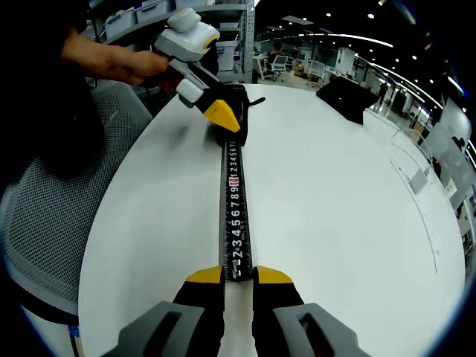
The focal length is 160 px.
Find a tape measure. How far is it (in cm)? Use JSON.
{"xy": [236, 262], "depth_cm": 11.3}
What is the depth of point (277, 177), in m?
0.198
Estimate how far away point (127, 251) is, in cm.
12.8
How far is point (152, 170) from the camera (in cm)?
20.3
